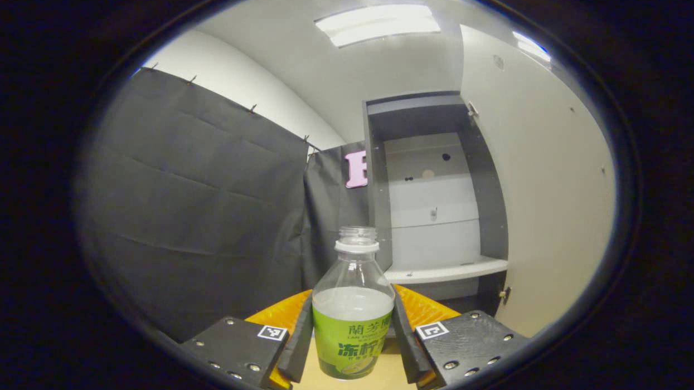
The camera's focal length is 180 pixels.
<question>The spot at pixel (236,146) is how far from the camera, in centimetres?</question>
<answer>around 93.6 centimetres</answer>
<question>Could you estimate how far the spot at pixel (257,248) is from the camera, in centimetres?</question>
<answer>around 97.4 centimetres</answer>
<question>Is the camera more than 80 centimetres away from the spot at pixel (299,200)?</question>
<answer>yes</answer>
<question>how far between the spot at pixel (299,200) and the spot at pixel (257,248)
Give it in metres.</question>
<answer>around 0.477 metres</answer>
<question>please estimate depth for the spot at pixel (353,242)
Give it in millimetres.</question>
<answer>around 131 millimetres</answer>
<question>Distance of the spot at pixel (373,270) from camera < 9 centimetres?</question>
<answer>no</answer>
